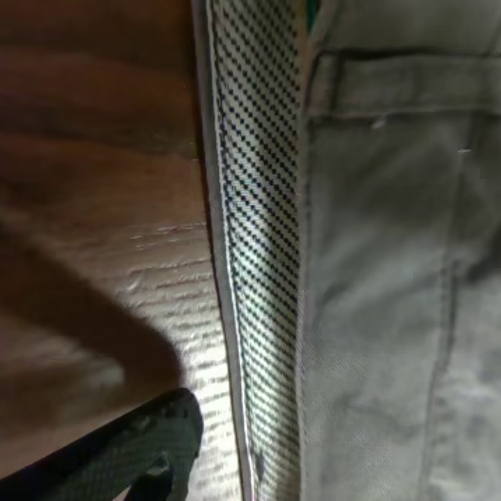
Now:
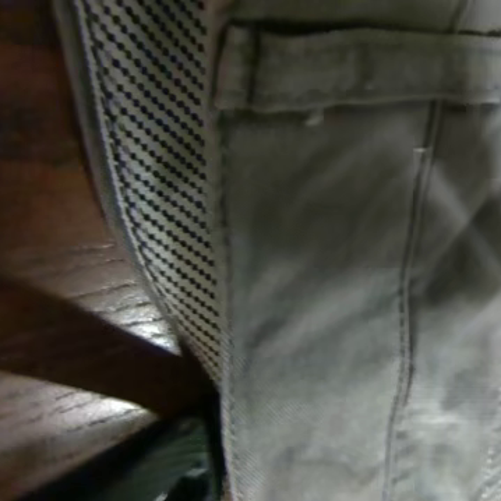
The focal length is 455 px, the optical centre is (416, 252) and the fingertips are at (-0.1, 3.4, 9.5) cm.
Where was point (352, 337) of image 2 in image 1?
[401, 305]
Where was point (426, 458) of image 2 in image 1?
[462, 427]
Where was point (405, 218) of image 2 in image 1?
[450, 209]
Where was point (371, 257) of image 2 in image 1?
[420, 239]
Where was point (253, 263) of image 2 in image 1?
[327, 236]
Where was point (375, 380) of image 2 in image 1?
[419, 346]
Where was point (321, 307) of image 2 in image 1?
[378, 277]
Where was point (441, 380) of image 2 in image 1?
[478, 353]
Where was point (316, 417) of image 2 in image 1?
[369, 370]
